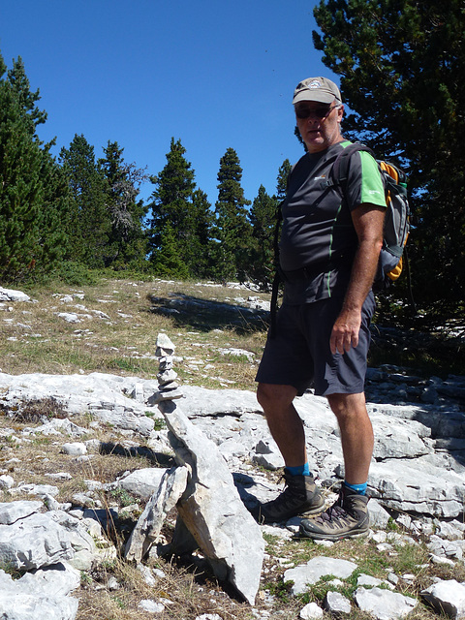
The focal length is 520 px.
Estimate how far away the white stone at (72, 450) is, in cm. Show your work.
Opposite edges: (61, 449), (86, 449)
Physical size ≈ 17.0 cm
Size in the image = 86 - 61 = 25 px
Depth = focal length · physical size / size in the image = 520 · 17.0 / 25 = 353.6 cm
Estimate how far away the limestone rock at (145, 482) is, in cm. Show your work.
Opposite edges: (118, 483), (159, 483)
Physical size ≈ 22.7 cm
Size in the image = 159 - 118 = 41 px
Depth = focal length · physical size / size in the image = 520 · 22.7 / 41 = 287.9 cm
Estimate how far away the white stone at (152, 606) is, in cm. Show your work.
Opposite edges: (139, 603), (164, 610)
Physical size ≈ 10.2 cm
Size in the image = √((164 - 139)² + (610 - 603)²) = 26 px
Depth = focal length · physical size / size in the image = 520 · 10.2 / 26 = 204.0 cm
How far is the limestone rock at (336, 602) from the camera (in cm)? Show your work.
Opposite edges: (324, 603), (350, 603)
Physical size ≈ 10.2 cm
Size in the image = 350 - 324 = 26 px
Depth = focal length · physical size / size in the image = 520 · 10.2 / 26 = 204.0 cm
